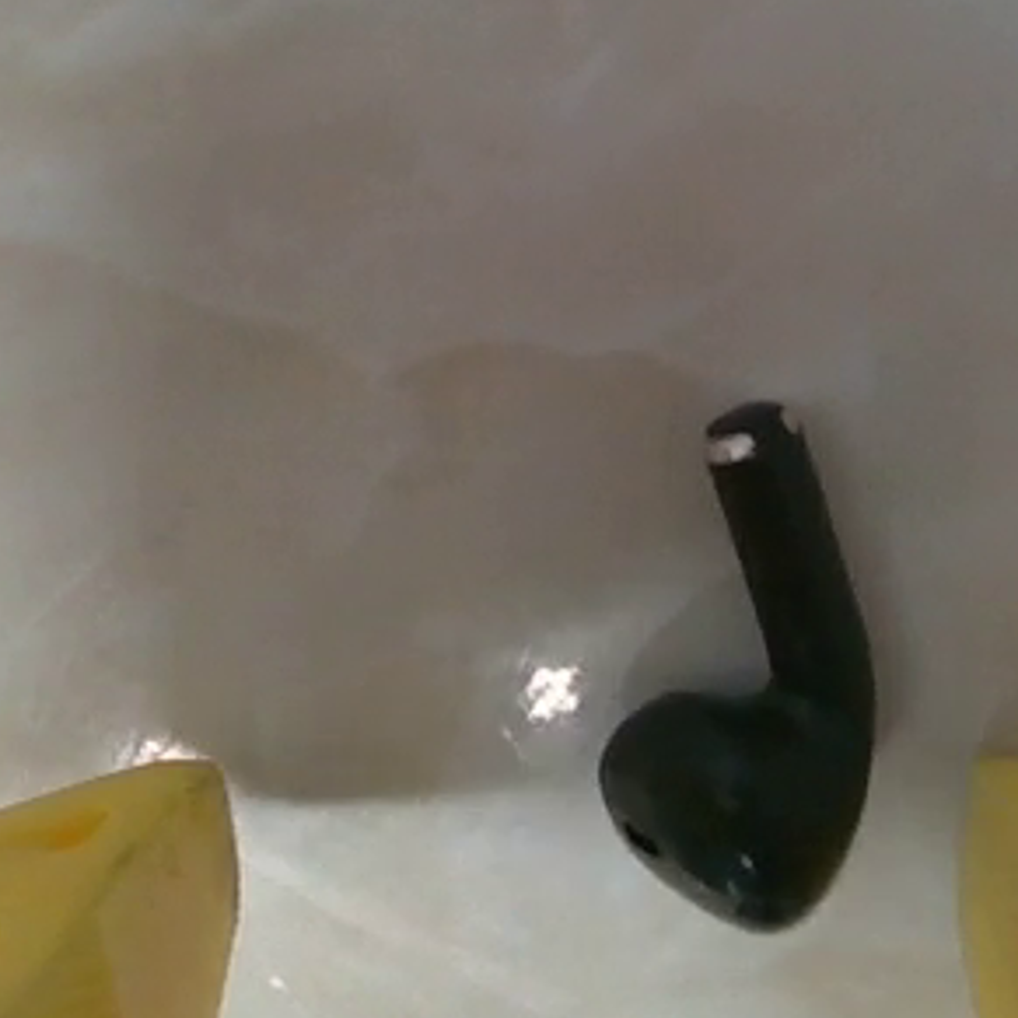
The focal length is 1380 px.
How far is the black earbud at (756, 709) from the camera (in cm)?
8.9
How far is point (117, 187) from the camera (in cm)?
8.7
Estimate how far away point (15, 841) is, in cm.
7.9
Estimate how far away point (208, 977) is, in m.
0.090
